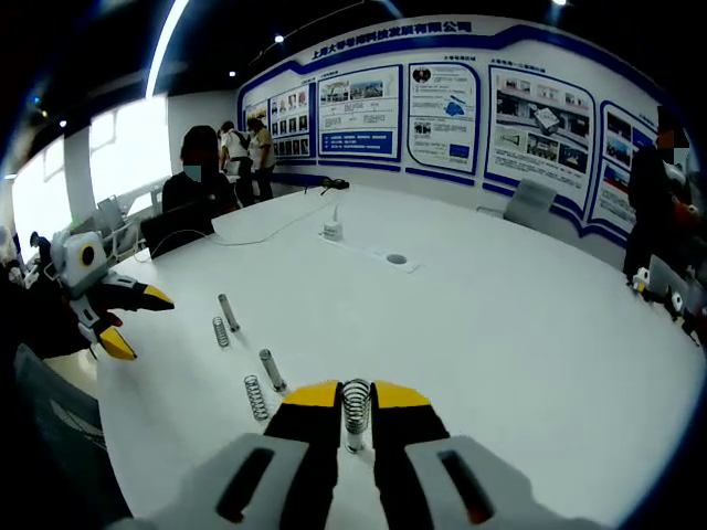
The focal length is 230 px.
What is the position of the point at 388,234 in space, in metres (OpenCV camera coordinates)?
(0.078, -0.097, 0.577)

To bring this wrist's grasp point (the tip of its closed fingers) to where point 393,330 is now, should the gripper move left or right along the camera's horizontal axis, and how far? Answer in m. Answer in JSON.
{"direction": "right", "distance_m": 0.044}

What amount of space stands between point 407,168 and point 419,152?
214mm

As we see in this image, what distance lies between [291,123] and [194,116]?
2.28 meters

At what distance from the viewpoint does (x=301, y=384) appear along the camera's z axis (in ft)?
0.74

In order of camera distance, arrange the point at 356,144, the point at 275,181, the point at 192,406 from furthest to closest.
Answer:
the point at 275,181, the point at 356,144, the point at 192,406

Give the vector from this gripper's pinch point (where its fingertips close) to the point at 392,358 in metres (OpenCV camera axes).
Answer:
(0.038, 0.039, 0.134)

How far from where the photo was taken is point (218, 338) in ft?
0.86

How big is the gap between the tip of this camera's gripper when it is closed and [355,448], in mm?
97

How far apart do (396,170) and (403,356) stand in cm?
226.6

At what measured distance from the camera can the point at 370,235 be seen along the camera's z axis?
57.1 centimetres

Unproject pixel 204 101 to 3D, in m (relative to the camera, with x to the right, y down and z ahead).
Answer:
(-2.948, -3.333, 2.821)

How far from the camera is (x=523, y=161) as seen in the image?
4.492 ft

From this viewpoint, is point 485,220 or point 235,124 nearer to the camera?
point 485,220

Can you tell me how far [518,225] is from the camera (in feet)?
2.36

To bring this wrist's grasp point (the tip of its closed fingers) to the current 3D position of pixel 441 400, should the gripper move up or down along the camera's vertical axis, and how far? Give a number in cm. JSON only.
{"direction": "down", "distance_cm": 7.2}

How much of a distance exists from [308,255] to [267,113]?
3842 millimetres

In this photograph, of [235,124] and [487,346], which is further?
[235,124]

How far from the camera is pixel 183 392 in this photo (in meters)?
0.19

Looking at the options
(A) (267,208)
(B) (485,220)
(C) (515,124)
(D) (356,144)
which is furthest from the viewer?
(D) (356,144)

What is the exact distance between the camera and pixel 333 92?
2128mm

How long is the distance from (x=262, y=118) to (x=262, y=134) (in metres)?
1.23

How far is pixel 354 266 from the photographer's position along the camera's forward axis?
1.443ft

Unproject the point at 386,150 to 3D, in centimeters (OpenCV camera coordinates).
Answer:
(29.5, -125.6, 214.4)

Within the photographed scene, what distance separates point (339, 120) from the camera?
2.29 metres

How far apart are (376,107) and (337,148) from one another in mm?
734
